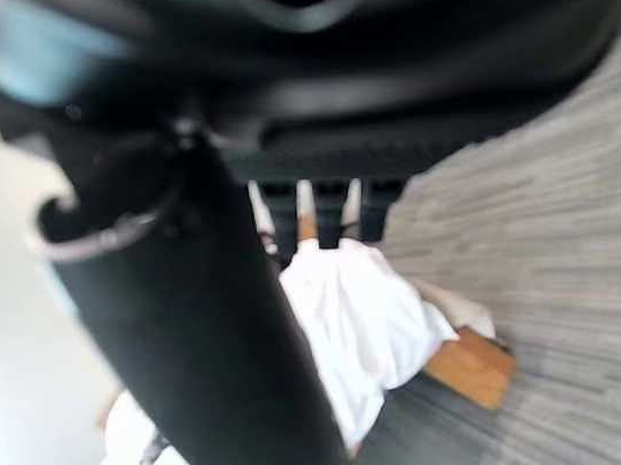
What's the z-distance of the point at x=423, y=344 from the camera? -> 0.704 m.
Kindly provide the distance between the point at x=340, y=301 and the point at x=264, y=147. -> 0.693 m.
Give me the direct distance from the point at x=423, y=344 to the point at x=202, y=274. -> 0.726 m.
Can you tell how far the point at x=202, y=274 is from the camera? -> 0.063 m.
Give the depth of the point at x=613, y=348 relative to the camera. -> 0.720 m.
